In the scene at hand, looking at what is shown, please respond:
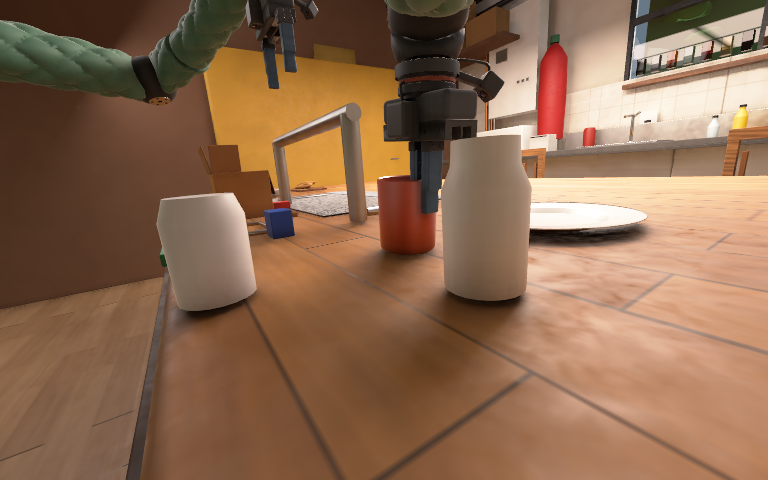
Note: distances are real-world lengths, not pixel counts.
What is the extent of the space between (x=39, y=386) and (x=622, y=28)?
5.014 metres

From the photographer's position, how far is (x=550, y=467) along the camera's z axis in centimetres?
11.4

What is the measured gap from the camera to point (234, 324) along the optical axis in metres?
0.243

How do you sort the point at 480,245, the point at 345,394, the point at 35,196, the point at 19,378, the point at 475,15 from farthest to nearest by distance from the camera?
the point at 475,15 → the point at 35,196 → the point at 19,378 → the point at 480,245 → the point at 345,394

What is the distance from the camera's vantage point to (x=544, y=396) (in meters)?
0.148

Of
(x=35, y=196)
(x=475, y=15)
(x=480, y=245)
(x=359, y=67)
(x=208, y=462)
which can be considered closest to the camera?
(x=208, y=462)

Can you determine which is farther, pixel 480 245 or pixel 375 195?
pixel 375 195

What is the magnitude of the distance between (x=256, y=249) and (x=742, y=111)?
3425 mm

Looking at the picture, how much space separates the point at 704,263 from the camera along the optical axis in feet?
0.982

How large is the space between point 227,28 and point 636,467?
87.6cm

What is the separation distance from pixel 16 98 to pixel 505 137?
145.77 inches

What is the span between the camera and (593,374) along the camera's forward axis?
16.0cm

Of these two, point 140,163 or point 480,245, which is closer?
point 480,245

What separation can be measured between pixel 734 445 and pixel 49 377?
2.335 meters

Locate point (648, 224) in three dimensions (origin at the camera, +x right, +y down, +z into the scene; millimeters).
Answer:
(408, -24, 470)

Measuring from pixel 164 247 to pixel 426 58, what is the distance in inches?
11.62

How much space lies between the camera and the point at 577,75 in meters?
3.330

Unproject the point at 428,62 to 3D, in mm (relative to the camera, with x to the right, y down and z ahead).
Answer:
(44, -175, 301)

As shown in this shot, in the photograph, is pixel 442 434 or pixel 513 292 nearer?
pixel 442 434

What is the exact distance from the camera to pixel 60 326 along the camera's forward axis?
2059mm

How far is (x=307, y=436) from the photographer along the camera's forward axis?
0.442ft

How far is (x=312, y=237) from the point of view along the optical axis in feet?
1.806

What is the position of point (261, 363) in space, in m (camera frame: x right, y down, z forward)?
(-0.076, 0.077, 0.190)
